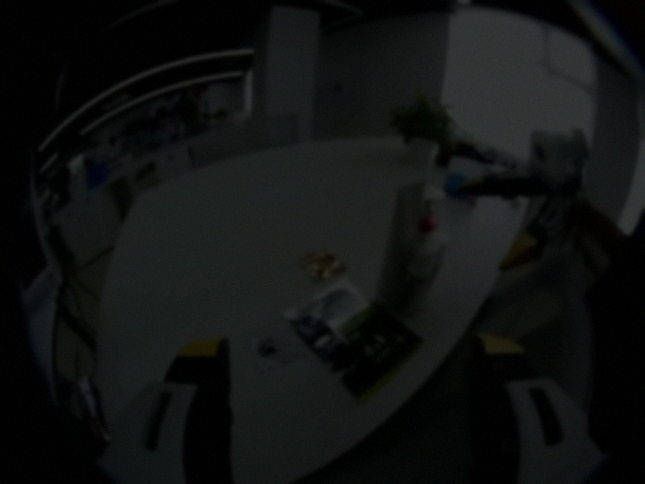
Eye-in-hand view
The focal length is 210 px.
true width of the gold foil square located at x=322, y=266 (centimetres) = 6
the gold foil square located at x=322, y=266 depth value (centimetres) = 36
